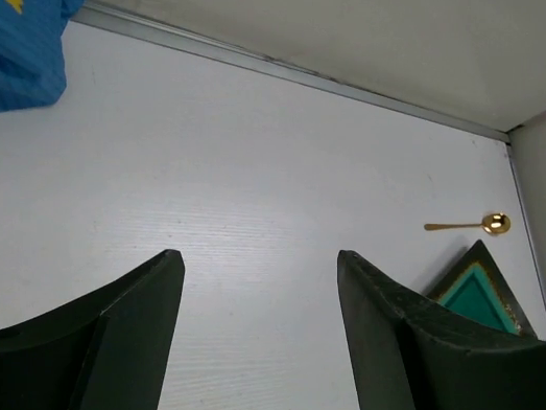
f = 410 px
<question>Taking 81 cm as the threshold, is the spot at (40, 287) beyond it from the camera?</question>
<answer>No.</answer>
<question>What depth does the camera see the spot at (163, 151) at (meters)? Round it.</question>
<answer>Close to 0.47 m.</answer>
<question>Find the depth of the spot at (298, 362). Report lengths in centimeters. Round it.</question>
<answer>Around 48 cm.</answer>
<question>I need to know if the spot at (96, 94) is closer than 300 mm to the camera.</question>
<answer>No.</answer>
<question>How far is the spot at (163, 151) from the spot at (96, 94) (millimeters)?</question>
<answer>approx 94 mm</answer>
